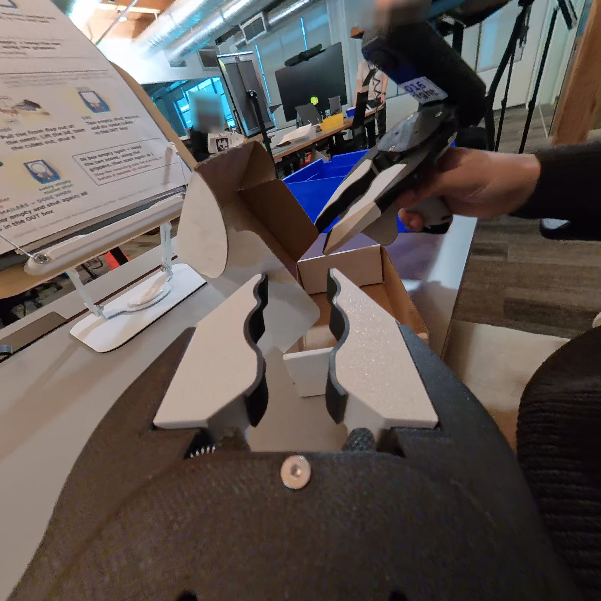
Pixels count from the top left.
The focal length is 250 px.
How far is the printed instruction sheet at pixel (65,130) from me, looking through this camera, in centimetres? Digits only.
31
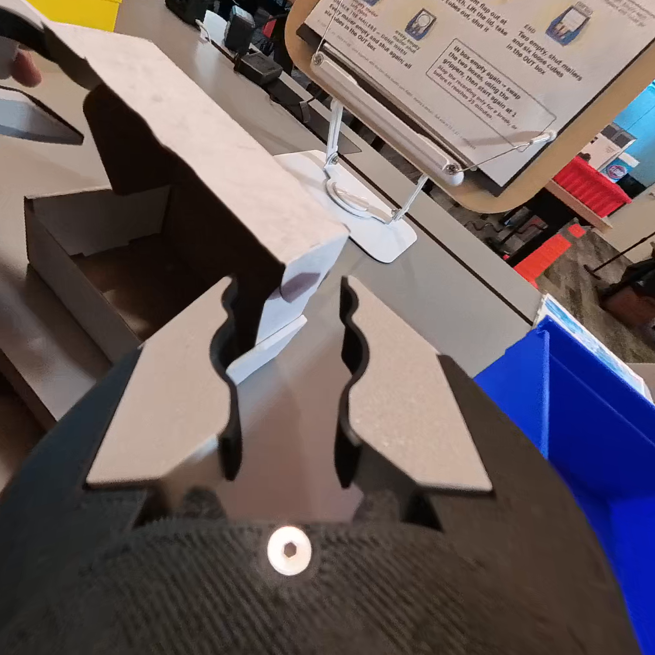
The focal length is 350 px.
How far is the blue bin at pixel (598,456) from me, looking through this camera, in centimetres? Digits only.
40
